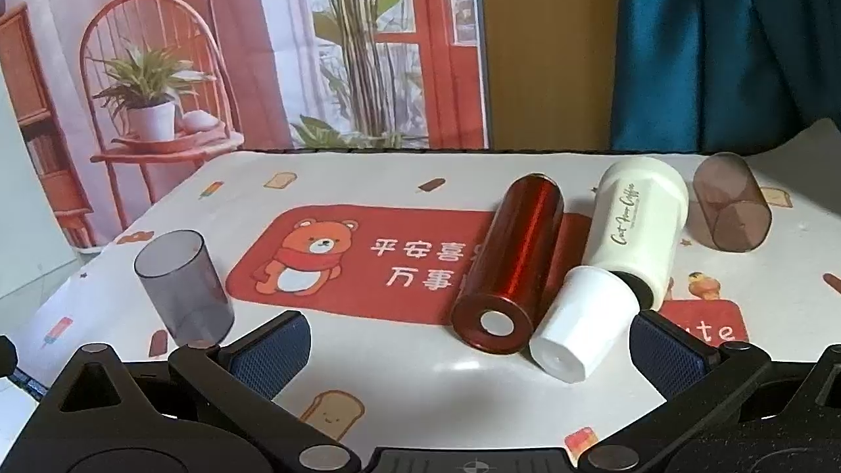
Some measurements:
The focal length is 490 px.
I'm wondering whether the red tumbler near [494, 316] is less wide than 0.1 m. Yes.
